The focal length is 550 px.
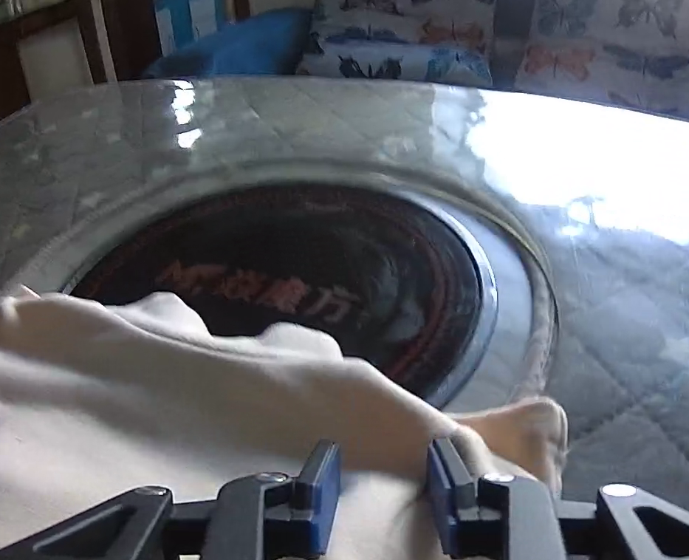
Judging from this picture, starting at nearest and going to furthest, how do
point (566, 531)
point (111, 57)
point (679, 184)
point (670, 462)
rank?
1. point (566, 531)
2. point (670, 462)
3. point (679, 184)
4. point (111, 57)

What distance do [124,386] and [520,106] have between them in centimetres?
40.5

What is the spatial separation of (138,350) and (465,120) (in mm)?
329

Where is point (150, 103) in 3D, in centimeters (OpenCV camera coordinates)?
(-22.3, -20.3, 57.7)

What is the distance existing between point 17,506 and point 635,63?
5.640ft

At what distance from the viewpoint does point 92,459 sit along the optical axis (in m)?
0.170

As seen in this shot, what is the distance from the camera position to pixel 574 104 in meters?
0.459

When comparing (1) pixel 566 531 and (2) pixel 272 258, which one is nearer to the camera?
(1) pixel 566 531

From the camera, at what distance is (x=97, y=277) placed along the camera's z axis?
0.978 feet

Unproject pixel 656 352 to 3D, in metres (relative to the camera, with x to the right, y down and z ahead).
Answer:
(0.133, 0.029, 0.206)

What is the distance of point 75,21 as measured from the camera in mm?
2356

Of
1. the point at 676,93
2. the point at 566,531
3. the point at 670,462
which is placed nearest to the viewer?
the point at 566,531

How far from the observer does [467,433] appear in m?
0.157

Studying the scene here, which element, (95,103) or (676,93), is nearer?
(95,103)

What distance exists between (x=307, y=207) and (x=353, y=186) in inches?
1.40

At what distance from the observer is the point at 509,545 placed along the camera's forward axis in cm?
6.7

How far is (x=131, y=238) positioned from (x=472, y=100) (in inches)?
12.66

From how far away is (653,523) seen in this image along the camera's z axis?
71mm

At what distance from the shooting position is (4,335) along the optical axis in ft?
0.738

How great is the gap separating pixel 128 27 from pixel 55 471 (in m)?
2.822

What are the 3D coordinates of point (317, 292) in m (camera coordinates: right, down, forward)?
(-0.013, 0.006, 0.268)

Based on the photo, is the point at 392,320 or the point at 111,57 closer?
the point at 392,320

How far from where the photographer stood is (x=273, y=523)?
86 mm
